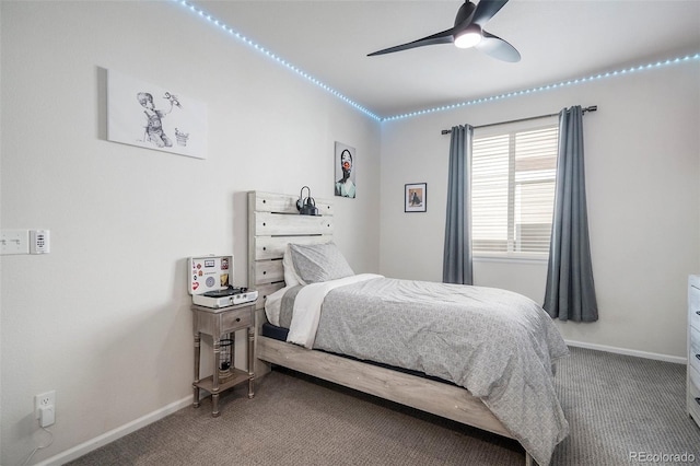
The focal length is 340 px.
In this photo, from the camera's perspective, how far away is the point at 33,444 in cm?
165

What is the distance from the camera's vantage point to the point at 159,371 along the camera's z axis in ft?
7.13

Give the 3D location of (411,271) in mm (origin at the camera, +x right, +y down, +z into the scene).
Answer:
(816, 513, 4465)

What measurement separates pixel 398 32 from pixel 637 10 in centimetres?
161

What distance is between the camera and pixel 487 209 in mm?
3975

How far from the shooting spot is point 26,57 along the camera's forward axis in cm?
163

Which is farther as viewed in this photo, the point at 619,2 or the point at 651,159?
the point at 651,159

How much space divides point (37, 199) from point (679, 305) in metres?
4.82

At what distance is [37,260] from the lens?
1668mm

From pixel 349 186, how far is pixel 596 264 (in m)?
2.70

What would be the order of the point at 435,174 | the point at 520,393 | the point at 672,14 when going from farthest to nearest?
the point at 435,174, the point at 672,14, the point at 520,393

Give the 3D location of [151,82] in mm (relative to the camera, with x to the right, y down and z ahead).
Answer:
(-1249, -946, 2127)

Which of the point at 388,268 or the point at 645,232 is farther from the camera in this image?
the point at 388,268

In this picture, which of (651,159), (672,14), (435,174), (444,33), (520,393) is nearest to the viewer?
(520,393)

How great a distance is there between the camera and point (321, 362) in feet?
7.82

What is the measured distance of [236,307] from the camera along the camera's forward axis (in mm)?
2275

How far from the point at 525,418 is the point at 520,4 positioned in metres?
2.50

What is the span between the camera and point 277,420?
213 centimetres

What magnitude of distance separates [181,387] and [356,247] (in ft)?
7.93

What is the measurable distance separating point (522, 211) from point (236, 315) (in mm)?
3173

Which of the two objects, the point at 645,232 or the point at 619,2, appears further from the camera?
the point at 645,232

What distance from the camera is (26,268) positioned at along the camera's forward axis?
1.63 m

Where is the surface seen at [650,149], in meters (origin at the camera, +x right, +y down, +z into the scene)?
(2.81, -0.78, 3.16)
